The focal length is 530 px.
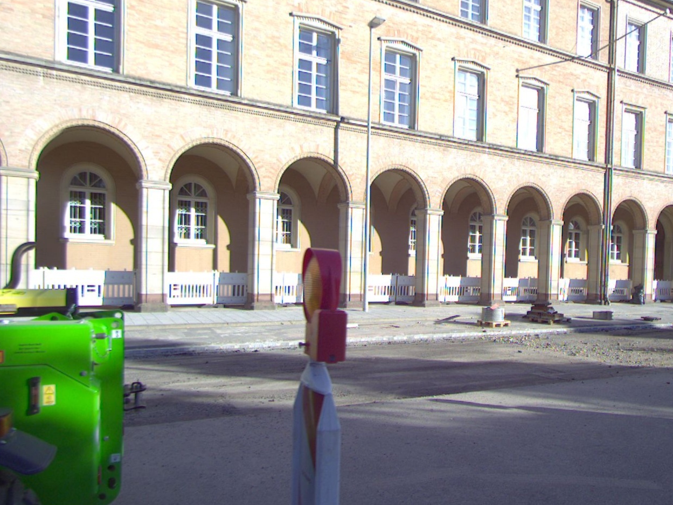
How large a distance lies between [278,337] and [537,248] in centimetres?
1398

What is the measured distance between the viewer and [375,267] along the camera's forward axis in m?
21.5

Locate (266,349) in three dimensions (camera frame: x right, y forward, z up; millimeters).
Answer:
(-1411, 10996, -1908)

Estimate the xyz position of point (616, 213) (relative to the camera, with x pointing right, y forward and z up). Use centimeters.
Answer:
(1503, 2724, 207)

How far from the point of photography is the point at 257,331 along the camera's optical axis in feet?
40.3

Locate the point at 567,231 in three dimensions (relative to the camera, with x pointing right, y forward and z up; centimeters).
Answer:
(1372, 3050, 122)

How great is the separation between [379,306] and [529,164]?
29.6ft

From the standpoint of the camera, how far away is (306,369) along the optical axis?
28.9 ft

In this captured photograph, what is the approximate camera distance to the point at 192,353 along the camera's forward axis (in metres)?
10.6

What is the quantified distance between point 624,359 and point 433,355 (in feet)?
12.5

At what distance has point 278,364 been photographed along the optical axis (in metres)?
9.27

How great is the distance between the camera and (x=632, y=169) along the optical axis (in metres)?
23.3

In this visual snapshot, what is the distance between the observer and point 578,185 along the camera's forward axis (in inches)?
867

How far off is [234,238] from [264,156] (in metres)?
3.89

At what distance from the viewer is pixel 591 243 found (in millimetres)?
22640

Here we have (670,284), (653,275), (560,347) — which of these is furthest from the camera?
(653,275)

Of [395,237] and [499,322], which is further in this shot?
[395,237]

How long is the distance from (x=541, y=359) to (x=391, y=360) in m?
2.93

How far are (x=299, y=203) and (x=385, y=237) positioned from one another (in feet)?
12.8

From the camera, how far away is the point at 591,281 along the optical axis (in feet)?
74.2

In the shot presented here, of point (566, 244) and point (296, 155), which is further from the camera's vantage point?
point (566, 244)

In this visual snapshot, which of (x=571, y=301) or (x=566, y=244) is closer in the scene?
(x=571, y=301)

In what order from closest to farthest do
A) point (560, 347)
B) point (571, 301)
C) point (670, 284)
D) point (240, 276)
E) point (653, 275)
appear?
point (560, 347) → point (240, 276) → point (571, 301) → point (670, 284) → point (653, 275)
